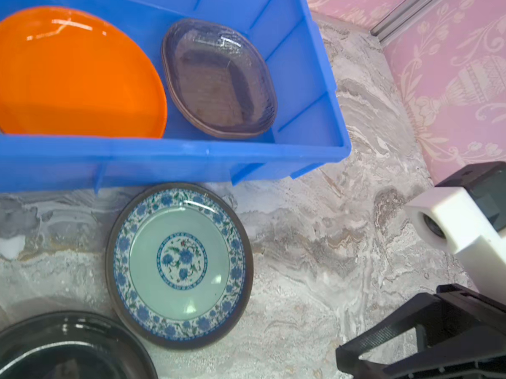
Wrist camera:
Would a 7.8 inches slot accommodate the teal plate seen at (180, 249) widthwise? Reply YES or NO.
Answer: YES.
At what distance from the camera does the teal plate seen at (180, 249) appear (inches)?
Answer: 11.3
